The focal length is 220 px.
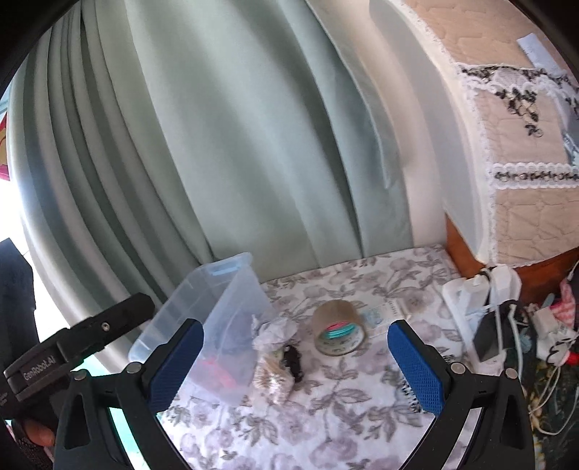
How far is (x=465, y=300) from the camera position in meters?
0.251

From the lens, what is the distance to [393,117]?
0.352 m

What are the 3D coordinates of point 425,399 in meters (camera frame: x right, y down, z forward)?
(0.051, 0.056, 0.062)

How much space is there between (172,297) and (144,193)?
28.8 centimetres

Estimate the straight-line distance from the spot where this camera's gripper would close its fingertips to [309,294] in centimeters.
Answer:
40.5

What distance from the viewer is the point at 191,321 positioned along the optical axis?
99 mm

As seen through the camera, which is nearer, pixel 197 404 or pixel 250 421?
pixel 250 421

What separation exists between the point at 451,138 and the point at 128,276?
2.300 ft

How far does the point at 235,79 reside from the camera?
1.046 feet

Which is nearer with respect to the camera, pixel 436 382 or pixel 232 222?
pixel 436 382

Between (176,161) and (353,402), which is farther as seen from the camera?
(176,161)

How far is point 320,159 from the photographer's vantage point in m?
0.387

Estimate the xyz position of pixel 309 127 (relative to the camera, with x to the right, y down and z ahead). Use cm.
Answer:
(2.9, -22.9, 35.4)

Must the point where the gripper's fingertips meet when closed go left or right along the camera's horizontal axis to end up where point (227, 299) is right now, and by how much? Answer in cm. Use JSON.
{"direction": "left", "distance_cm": 11.2}

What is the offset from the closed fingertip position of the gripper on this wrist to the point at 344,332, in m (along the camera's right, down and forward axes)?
(0.081, 0.091, 0.214)

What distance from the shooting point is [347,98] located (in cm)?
30.7

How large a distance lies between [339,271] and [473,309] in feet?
1.115

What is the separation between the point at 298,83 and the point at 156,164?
39.3cm

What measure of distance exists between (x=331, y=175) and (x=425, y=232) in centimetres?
27.2

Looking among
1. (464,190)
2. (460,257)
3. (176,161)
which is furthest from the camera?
(176,161)

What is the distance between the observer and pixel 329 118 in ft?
1.172

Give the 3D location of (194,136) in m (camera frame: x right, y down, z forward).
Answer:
(-0.206, -0.245, 0.380)

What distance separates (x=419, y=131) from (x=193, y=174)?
0.483 m

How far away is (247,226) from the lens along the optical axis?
0.511 meters

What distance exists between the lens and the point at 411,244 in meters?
0.500

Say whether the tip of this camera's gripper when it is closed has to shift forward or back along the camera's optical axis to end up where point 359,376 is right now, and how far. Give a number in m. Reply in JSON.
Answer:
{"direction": "forward", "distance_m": 0.170}

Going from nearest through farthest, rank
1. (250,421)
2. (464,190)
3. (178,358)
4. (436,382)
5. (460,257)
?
(436,382)
(178,358)
(464,190)
(250,421)
(460,257)
